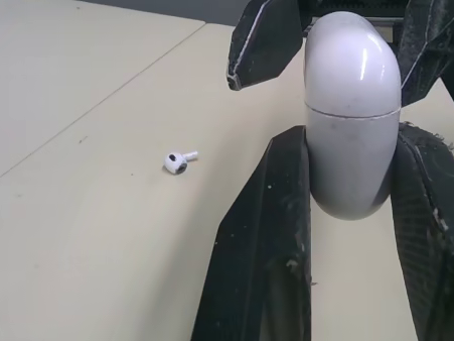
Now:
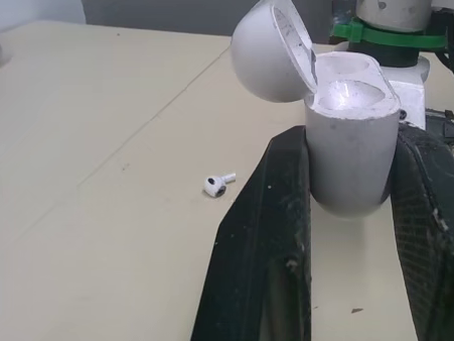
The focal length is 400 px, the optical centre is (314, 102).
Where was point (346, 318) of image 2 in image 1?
hidden
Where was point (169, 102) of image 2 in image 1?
[131, 79]
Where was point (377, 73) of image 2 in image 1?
moved
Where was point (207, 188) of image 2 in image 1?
[168, 164]
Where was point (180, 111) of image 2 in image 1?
[142, 89]
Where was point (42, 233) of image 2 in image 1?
out of view
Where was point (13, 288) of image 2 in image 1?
out of view
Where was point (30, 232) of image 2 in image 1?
out of view
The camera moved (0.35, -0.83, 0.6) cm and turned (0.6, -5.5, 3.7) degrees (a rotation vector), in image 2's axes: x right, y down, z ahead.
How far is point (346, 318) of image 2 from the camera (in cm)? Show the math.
In image 1: hidden, so can't triangulate
Estimated depth ≈ 20.2 cm
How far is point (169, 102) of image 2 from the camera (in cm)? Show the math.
In image 1: (131, 79)
Lens distortion: small
Corrected for the turn = (131, 79) rotated by (-0.6, 5.5, -3.7) degrees = (175, 94)
Parallax in y = 94 − 102 = -8 px, too small to triangulate
Estimated depth ≈ 43.4 cm
